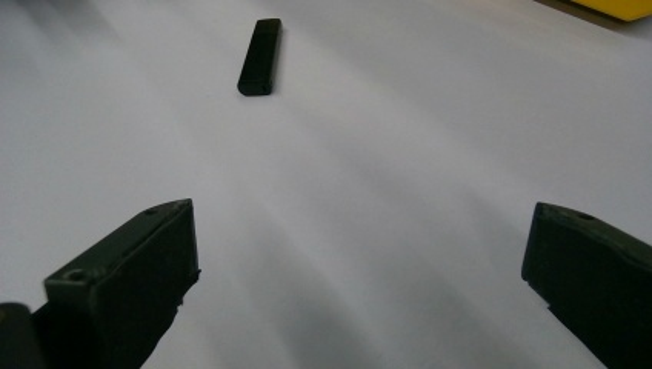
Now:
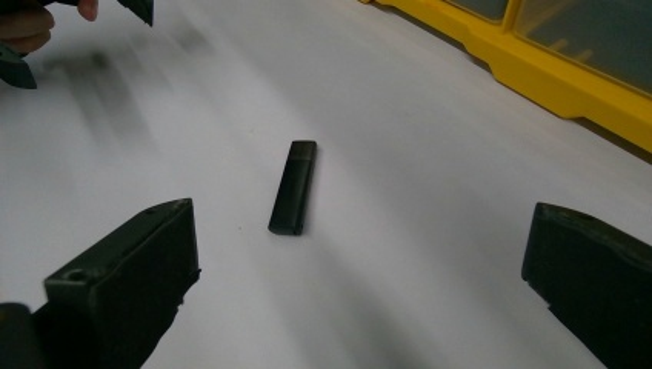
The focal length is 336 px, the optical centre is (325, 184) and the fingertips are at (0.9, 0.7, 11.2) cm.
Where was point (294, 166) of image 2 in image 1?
[260, 38]
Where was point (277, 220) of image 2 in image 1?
[247, 76]
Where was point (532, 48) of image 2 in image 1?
out of view
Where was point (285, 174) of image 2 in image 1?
[251, 45]
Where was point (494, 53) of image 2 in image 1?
out of view
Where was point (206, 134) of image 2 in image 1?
[169, 26]
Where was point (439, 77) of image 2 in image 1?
out of view
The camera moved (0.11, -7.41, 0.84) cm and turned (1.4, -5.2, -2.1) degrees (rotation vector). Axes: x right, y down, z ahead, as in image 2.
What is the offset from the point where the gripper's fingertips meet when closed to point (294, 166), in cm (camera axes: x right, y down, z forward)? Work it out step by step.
Match in image 1: (260, 38)
Lens distortion: small
Corrected for the turn = (260, 38) rotated by (-1.4, 5.2, 2.1) degrees = (297, 48)
Parallax in y = 48 - 166 = -118 px
Pixels from centre = 48 - 184 = -136 px
Depth = (focal length × move down - pixels from centre × move ahead) / parallax = (336 × (-7.41) - (-136) × 0.84) / (-118) = (-2489.76 - (-114.24)) / (-118) = -2375.52 / (-118) = 20.1 cm
Right of the camera = (x - centre x) × depth / focal length = (294 - 325) × 20.1 / 336 = -1.9 cm
Down from the camera = (y - centre y) × depth / focal length = (166 - 184) × 20.1 / 336 = -1.1 cm
From the fingertips = (right, down, depth) - fingertips = (-1.9, -1.1, 20.1) - (0.9, 0.7, 11.2) = (-2.8, -1.8, 8.9) cm
Between the fingers? no
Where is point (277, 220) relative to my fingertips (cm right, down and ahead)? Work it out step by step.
Match in image 1: (247, 76)
Lens distortion: small
Corrected for the turn = (247, 76) rotated by (-1.4, 5.2, 2.1) degrees = (283, 84)
Parallax in y = 84 - 220 = -136 px
Pixels from centre = 84 - 184 = -100 px
Depth = (focal length × move down - pixels from centre × move ahead) / parallax = (336 × (-7.41) - (-100) × 0.84) / (-136) = (-2489.76 - (-84)) / (-136) = -2405.76 / (-136) = 17.7 cm
Right of the camera = (x - centre x) × depth / focal length = (277 - 325) × 17.7 / 336 = -2.5 cm
Down from the camera = (y - centre y) × depth / focal length = (220 - 184) × 17.7 / 336 = 1.9 cm
From the fingertips = (right, down, depth) - fingertips = (-2.5, 1.9, 17.7) - (0.9, 0.7, 11.2) = (-3.4, 1.2, 6.5) cm
Between the fingers? no
